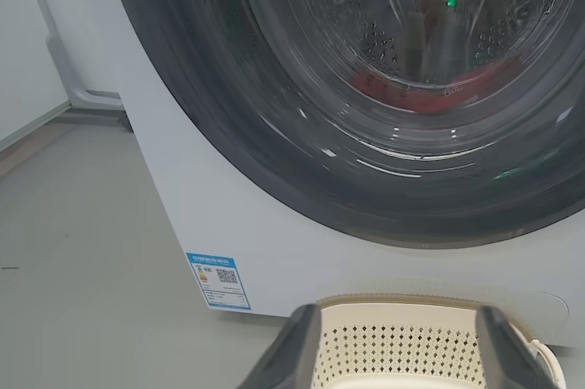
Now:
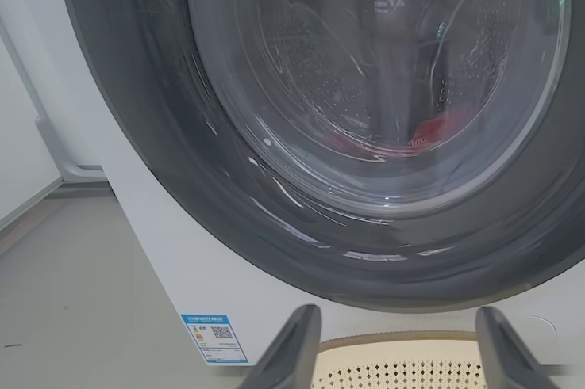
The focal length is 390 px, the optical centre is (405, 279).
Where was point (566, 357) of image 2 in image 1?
[572, 339]
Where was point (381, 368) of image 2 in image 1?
[383, 330]
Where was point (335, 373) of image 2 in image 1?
[340, 329]
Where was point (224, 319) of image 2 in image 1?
[230, 262]
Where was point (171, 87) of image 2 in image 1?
[198, 0]
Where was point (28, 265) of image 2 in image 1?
[31, 189]
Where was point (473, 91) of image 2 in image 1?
[524, 43]
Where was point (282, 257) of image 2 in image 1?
[300, 202]
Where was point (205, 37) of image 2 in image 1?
out of view
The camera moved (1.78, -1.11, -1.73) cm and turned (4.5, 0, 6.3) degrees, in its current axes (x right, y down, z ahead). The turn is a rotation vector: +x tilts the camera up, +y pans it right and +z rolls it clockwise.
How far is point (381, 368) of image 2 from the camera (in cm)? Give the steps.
Match in image 1: (383, 330)
Lens distortion: small
With the camera's turn undone = (383, 330) rotated by (-4.5, 0, -6.3) degrees = (390, 364)
Shift in x = 390 - 381 = 9 px, too small to triangulate
Depth: about 51.0 cm
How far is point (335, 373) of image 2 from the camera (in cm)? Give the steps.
Match in image 1: (340, 329)
Lens distortion: small
With the camera's turn undone = (340, 329) rotated by (-4.5, 0, -6.3) degrees = (347, 367)
Shift in x = 347 - 335 = 12 px
Pixels from centre = 347 - 405 = -58 px
Depth = (focal length * move right - pixels from centre * move ahead) / shift = (390 * 1.78 - (-58) * (-1.73)) / 12 = (694.2 - 100.34) / 12 = 593.86 / 12 = 49.5 cm
